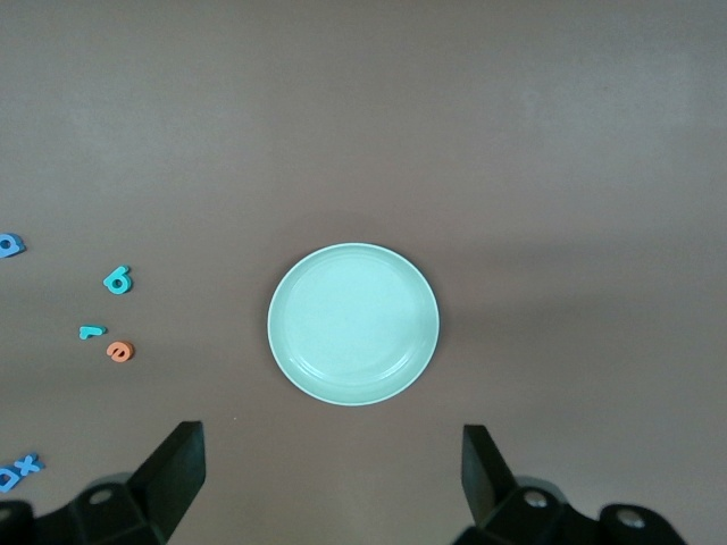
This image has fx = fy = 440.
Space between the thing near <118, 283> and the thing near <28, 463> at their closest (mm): 244 mm
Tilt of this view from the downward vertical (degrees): 12 deg
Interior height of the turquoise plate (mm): 18 mm
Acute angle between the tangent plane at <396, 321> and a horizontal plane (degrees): 2 deg
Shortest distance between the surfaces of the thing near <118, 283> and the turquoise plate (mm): 160 mm
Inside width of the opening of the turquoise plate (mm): 187 mm
